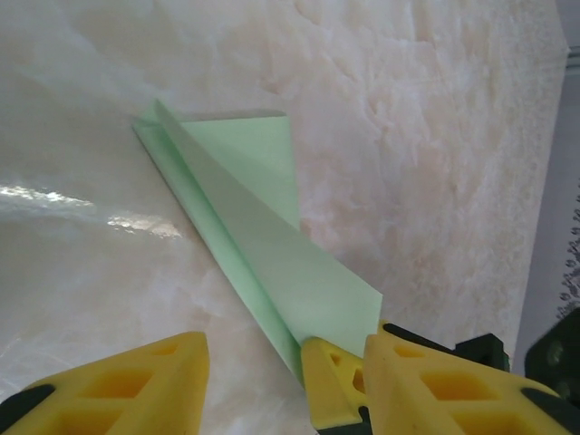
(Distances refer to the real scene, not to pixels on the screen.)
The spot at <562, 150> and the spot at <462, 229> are 42 cm apart.
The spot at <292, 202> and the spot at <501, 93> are 34 cm apart.
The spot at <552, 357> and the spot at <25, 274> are 18 cm apart.
